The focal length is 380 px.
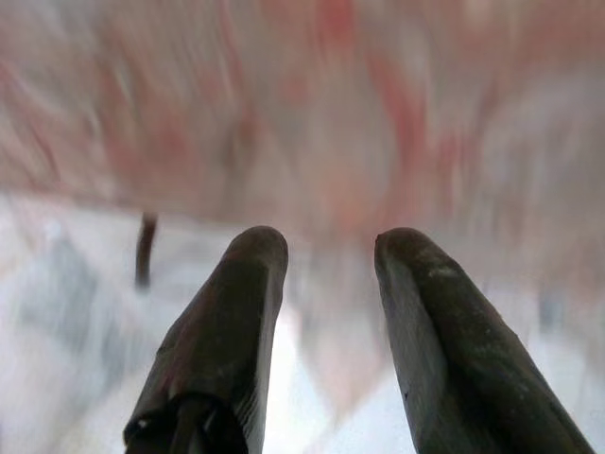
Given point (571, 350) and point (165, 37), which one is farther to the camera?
point (571, 350)

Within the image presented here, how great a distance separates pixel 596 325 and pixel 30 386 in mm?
1144

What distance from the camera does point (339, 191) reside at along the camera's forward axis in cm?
33.1

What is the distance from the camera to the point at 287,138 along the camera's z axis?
27.0cm

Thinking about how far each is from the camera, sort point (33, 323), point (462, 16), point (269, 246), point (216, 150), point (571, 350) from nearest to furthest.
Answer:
point (269, 246)
point (462, 16)
point (216, 150)
point (33, 323)
point (571, 350)

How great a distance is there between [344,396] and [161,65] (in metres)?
0.66

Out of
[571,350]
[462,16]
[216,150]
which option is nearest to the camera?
[462,16]

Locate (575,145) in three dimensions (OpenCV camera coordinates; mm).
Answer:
(178, -52, 245)

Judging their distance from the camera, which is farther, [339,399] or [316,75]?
[339,399]

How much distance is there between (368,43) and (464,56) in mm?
50

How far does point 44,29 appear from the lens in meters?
0.20

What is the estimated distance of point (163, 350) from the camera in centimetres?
6.1

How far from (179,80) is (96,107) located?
73mm

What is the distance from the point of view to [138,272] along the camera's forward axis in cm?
67.0

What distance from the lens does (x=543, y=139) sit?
0.24 m

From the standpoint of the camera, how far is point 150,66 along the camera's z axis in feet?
0.72

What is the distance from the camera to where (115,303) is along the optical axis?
0.68 meters

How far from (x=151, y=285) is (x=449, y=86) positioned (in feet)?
2.06

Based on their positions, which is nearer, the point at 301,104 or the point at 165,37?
the point at 165,37

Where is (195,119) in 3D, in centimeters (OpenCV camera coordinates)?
(-7.2, -7.2, 26.2)

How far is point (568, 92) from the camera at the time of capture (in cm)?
20.7

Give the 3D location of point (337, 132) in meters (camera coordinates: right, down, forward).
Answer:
(0.025, -0.062, 0.258)

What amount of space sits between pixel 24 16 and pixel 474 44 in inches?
9.03
